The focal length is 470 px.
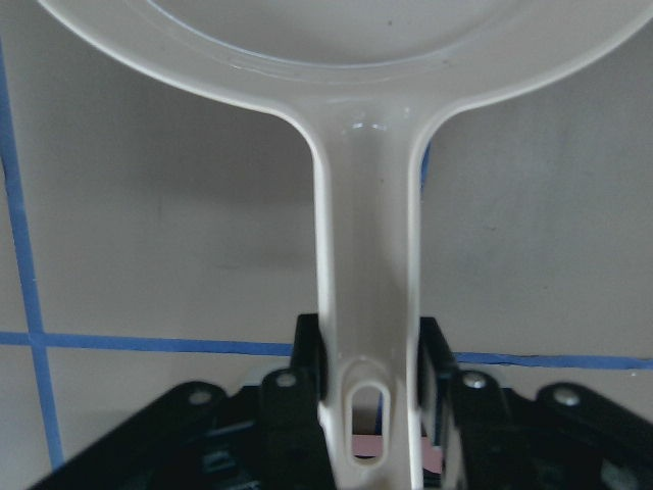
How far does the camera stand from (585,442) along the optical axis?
96 mm

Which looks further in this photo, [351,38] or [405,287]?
[351,38]

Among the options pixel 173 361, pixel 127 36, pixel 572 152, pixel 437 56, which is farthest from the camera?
pixel 173 361

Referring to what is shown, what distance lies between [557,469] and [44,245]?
0.297 meters

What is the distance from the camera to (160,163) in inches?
10.84

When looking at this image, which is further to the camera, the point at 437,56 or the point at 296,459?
the point at 437,56

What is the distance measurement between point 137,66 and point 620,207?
29.4cm

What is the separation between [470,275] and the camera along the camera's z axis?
0.307 metres

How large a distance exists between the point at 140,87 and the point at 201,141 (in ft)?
0.140

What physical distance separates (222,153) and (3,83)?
12.3 cm

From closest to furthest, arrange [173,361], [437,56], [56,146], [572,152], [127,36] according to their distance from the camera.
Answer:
[127,36]
[437,56]
[56,146]
[572,152]
[173,361]

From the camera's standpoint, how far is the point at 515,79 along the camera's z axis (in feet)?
0.454

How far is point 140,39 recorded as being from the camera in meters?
0.140

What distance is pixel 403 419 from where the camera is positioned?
147 millimetres

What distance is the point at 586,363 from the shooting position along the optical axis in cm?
32.6

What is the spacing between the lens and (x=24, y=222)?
285 mm

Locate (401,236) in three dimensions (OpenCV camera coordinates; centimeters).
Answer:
(2.1, -0.2, 14.3)

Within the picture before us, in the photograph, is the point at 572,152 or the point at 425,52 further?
the point at 572,152

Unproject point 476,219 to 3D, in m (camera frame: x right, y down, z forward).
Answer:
(0.092, -0.015, 0.297)

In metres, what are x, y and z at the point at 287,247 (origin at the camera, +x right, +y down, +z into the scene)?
(-0.028, 0.002, 0.296)

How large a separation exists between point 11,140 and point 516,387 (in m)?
0.355

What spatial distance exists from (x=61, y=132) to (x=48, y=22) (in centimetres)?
5.7

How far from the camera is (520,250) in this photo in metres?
0.304
